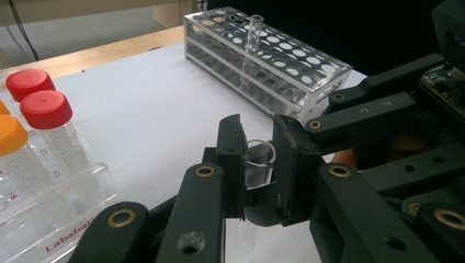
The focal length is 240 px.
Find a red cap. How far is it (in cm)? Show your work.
Position in the image: (44, 106)
Endpoints: (38, 92), (53, 127)
Span in pixels = √((53 - 38)² + (127 - 92)²) = 38 px
Physical span ≈ 2.1 cm
Depth = focal length · physical span / span in pixels = 240 · 2.1 / 38 = 13.3 cm
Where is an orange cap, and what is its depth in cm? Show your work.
Position in the image: (13, 134)
Endpoints: (14, 117), (14, 151)
Span in pixels = 151 - 117 = 34 px
Physical span ≈ 1.7 cm
Depth = focal length · physical span / span in pixels = 240 · 1.7 / 34 = 12.0 cm
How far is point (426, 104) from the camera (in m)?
0.108
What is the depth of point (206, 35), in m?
0.374
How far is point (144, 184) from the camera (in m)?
0.238
